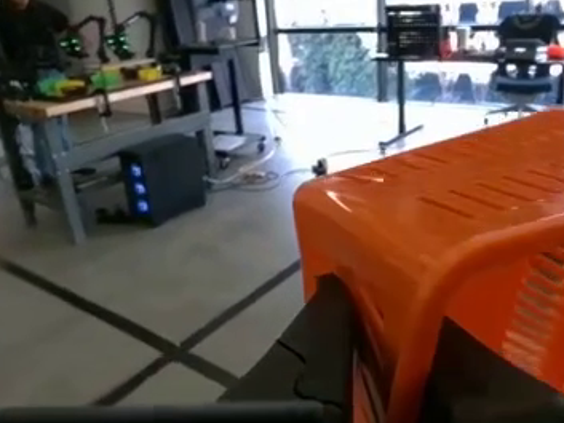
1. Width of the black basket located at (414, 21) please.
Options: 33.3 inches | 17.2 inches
17.2 inches
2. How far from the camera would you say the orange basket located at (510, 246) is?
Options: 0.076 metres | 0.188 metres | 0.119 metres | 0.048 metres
0.076 metres
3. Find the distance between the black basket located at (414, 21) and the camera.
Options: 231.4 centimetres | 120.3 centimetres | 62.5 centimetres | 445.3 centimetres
445.3 centimetres
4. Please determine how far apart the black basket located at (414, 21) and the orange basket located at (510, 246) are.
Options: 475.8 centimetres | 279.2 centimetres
475.8 centimetres
